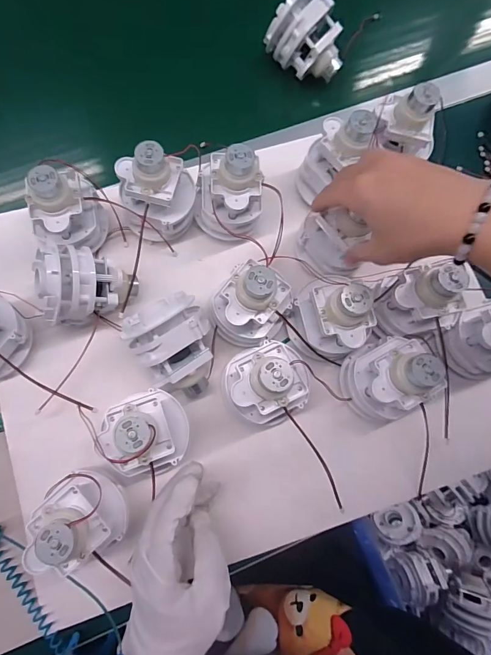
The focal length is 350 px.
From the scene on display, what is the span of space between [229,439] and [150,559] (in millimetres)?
123

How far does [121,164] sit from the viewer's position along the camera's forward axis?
0.305 meters

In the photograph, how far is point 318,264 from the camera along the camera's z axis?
352 mm

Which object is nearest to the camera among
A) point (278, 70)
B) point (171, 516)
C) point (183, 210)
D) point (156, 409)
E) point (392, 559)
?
point (171, 516)

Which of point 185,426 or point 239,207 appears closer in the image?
point 185,426

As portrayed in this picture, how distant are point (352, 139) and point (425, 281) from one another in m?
0.137

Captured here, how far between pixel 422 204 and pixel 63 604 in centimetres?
39.0

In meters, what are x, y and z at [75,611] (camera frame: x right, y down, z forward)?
(-0.140, 0.231, 0.263)

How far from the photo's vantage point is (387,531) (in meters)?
0.602

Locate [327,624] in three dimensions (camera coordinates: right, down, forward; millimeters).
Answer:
(62, 236, 282)

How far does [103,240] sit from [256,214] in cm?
15.1

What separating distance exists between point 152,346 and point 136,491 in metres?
0.129

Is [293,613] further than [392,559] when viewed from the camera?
No

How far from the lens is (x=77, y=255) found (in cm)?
27.2

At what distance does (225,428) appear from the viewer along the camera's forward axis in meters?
0.326

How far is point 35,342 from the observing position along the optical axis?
0.303 metres

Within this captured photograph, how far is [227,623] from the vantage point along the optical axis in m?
0.344

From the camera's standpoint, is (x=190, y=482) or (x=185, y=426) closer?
(x=190, y=482)

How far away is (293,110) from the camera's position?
47.0cm

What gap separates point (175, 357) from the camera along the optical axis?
0.300 meters

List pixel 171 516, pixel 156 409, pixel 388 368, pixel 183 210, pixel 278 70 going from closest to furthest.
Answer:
pixel 171 516, pixel 156 409, pixel 388 368, pixel 183 210, pixel 278 70

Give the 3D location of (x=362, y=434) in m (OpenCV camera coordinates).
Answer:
(0.103, 0.099, 0.338)

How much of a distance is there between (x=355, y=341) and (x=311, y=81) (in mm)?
334
